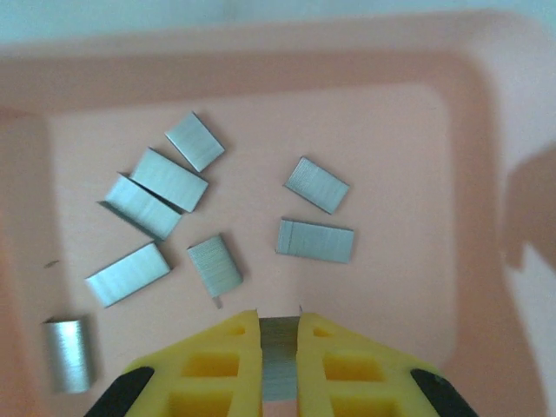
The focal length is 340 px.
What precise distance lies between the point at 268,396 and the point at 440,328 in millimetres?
80

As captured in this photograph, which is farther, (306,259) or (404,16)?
(306,259)

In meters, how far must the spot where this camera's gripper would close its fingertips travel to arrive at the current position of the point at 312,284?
0.038

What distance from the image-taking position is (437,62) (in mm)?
109

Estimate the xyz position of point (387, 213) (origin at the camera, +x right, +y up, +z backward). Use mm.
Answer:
(42, -2, -129)

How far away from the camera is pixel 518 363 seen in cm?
11.0

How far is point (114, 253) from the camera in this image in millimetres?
121

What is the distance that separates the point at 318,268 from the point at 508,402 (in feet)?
0.248

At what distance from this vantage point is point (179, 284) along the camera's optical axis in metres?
0.125

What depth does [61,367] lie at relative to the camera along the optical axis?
0.119 metres

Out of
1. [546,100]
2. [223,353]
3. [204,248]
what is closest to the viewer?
[223,353]

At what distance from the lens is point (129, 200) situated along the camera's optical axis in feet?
0.383

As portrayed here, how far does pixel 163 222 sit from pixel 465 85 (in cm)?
11.3

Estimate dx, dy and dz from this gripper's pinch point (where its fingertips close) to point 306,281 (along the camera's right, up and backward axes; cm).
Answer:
(1.0, 0.6, -3.5)

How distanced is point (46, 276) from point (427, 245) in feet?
0.463

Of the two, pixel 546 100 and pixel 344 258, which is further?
pixel 344 258

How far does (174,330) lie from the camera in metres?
0.127

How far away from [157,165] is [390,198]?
3.34 inches

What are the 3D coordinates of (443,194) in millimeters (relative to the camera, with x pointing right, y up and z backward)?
(64, 6, -130)

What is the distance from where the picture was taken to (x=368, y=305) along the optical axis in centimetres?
13.3

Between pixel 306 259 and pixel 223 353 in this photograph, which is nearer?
pixel 223 353

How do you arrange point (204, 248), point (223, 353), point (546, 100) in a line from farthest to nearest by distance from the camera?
1. point (204, 248)
2. point (546, 100)
3. point (223, 353)

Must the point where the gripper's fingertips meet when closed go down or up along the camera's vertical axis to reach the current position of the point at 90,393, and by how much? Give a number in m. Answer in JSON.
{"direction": "down", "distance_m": 0.035}

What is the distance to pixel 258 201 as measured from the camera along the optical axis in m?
0.124

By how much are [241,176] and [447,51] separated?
7.6 centimetres

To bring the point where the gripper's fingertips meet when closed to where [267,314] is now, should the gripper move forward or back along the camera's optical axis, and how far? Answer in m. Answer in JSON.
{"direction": "forward", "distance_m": 0.036}

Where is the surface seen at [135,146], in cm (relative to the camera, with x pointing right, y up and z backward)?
(-4.9, 2.2, -11.8)
